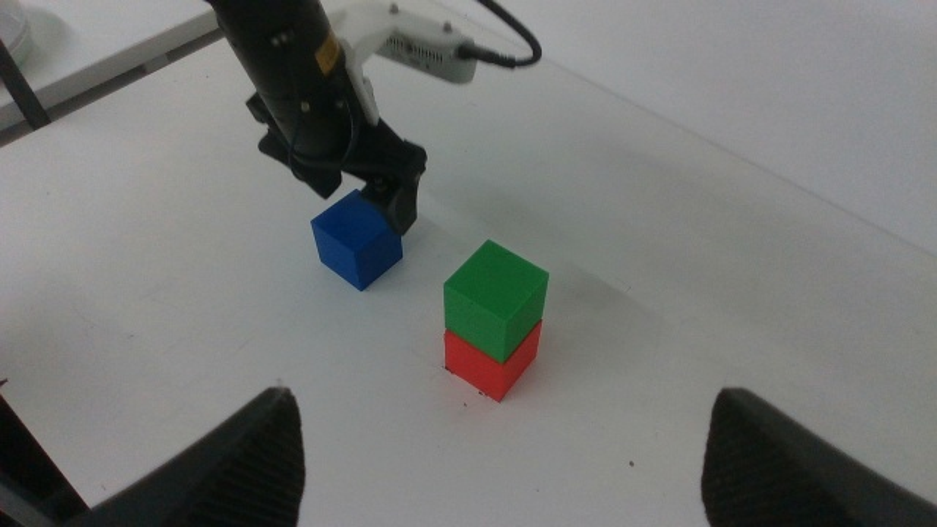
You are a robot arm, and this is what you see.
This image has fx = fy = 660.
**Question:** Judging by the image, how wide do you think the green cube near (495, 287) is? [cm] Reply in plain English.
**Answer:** For the green cube near (495, 287), the width is 6.5 cm.

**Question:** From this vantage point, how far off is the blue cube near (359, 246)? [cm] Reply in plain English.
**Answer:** Measured from the camera, the blue cube near (359, 246) is 50.2 cm away.

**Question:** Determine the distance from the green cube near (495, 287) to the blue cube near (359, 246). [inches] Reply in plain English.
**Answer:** The Euclidean distance from the green cube near (495, 287) to the blue cube near (359, 246) measures 5.3 in.

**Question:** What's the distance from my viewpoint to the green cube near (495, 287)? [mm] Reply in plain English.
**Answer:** Seen from the camera, the green cube near (495, 287) lies at a depth of 415 mm.

